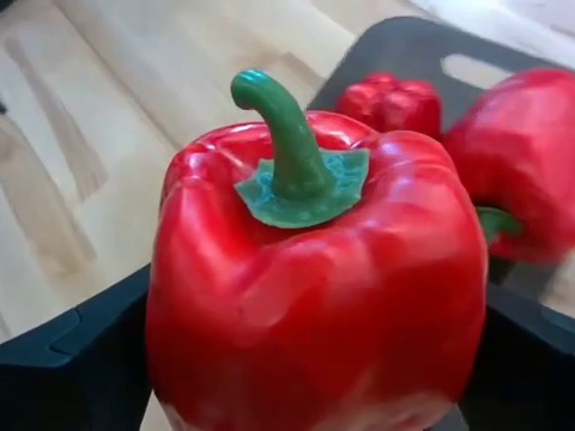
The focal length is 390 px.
Operator: please estimate depth for point x=385, y=66
Report lengths in centimeters.
Robot: 30.3
Operator: Camera-to-red pepper at x=314, y=269 range, in centimeters?
Robot: 6.3
Operator: ok so point x=435, y=192 and point x=2, y=200, which one is further away from the camera in this shot
Robot: point x=2, y=200
Operator: Please tell me the depth of point x=95, y=332 as seen from the camera. Report lengths in centimeters.
Robot: 6.3
Operator: Please give distance of the red pepper at x=314, y=269 from point x=2, y=200. Report lengths in centimeters.
Robot: 37.2
Operator: Now determine: point x=223, y=54 or point x=140, y=279, which is farther from the camera?
Robot: point x=223, y=54
Operator: How much distance separates the camera from point x=205, y=35, in centimeters?
Robot: 34.9
Operator: What's the spatial distance between point x=223, y=54 and point x=140, y=279, in centimeters?
Robot: 29.6
